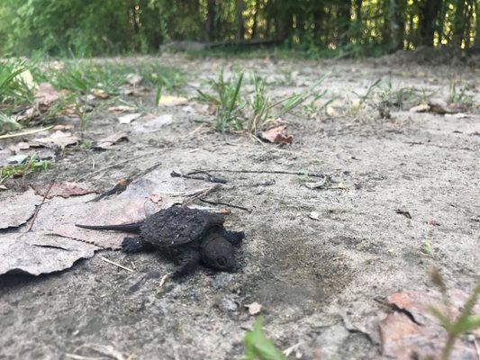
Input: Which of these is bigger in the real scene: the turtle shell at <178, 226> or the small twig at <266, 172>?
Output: The small twig is bigger.
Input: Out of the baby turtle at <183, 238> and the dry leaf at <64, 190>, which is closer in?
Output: Closer: the baby turtle
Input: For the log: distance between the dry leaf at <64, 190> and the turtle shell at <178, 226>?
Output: It comes to 73mm.
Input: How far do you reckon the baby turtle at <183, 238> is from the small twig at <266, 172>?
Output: They're about 82mm apart.
